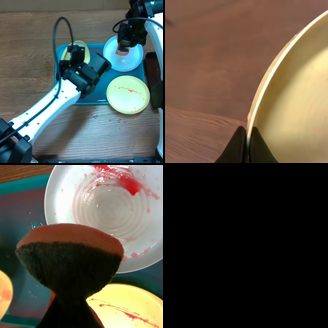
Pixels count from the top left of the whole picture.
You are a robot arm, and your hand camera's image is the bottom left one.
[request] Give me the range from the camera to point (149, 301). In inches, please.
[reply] 9.7 inches
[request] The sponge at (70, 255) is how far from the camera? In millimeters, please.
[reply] 67 millimeters
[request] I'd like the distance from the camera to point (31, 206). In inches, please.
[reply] 9.4 inches
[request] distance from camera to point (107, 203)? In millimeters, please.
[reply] 207 millimeters
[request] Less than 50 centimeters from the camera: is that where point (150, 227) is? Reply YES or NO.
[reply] YES
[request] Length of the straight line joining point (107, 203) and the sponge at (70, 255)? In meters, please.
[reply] 0.159 meters
